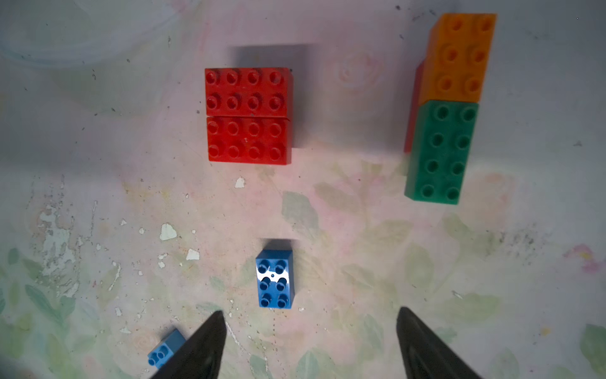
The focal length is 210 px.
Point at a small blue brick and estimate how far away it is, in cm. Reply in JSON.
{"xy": [274, 261], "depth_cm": 19.7}
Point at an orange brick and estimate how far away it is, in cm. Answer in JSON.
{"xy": [461, 32], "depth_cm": 13.3}
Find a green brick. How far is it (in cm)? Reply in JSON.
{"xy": [445, 119], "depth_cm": 14.0}
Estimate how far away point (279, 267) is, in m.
0.20
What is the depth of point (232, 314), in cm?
23.8
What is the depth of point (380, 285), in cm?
20.8
